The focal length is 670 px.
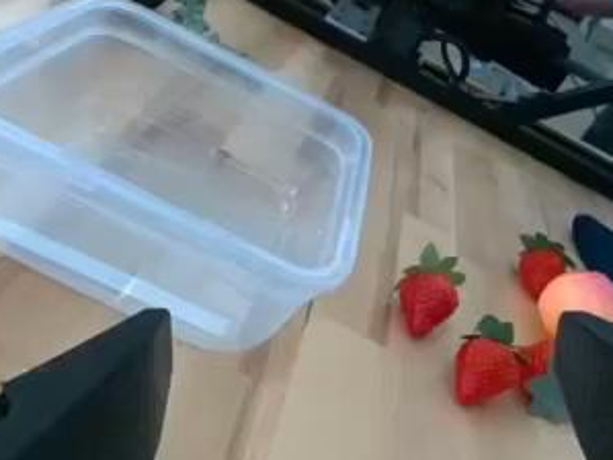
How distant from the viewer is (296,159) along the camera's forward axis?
1.259ft

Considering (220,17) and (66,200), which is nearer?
(66,200)

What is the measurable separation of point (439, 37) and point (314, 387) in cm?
51.0

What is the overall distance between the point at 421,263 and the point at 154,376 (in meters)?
0.34

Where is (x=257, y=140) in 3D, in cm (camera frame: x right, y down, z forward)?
(-2.9, -5.3, 39.6)

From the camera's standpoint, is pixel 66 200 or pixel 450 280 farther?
pixel 450 280

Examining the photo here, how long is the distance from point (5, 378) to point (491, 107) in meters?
0.59

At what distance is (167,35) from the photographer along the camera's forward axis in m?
0.36

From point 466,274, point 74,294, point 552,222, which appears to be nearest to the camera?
point 74,294

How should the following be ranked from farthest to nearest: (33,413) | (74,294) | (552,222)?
1. (552,222)
2. (74,294)
3. (33,413)

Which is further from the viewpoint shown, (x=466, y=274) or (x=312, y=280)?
(x=466, y=274)

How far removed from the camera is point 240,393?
272mm

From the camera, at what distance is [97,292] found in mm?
270

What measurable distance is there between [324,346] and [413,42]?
0.47 metres

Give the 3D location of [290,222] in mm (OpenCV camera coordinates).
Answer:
(-9, -4, 371)

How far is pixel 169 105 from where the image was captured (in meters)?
0.39

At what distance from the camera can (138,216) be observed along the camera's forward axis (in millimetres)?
229

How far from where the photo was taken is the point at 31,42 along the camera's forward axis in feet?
0.94

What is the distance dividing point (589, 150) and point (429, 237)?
0.38m

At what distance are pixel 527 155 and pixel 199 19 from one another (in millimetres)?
378

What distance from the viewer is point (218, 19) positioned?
613 mm

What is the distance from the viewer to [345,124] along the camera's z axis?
35.9 centimetres

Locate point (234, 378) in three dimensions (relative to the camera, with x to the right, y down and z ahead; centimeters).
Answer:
(-3.0, 6.1, 27.6)
